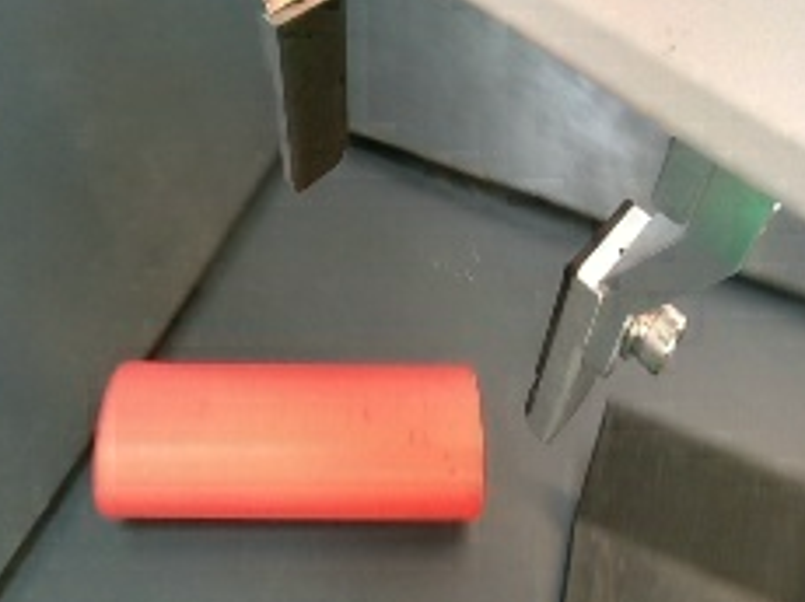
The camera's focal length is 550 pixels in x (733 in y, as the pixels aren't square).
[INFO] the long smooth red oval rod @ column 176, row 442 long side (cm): 14.9
